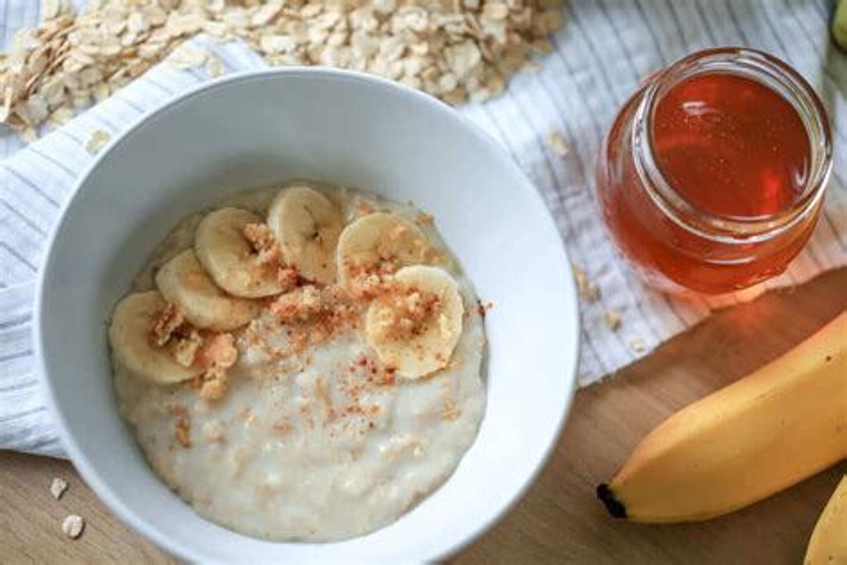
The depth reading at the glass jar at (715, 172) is 534 mm.
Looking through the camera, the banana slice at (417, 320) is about 509 mm away.
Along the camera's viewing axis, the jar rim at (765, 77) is 539 mm out.
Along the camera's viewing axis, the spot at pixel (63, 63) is 563 mm out.
